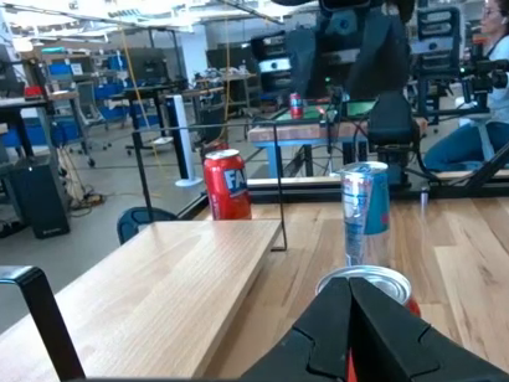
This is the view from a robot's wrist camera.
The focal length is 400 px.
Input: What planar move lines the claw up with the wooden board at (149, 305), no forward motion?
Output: Shift it 6.5 inches to the left and 5.6 inches down.
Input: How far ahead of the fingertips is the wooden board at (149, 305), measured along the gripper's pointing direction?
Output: Approximately 9.1 inches.
